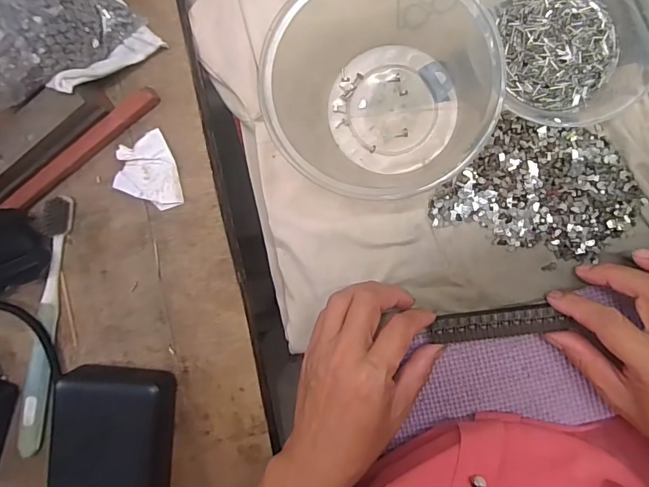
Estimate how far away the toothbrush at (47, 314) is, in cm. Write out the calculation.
Edge pixels: (57, 195), (34, 455)
True size across the view ~ 18.2 cm
Size in the image = sqrt((57 - 34)**2 + (455 - 195)**2) = 261 px
Focal length ~ 440 px
Distance = focal length * true size / size in the image = 440 * 18.2 / 261 = 30.7 cm
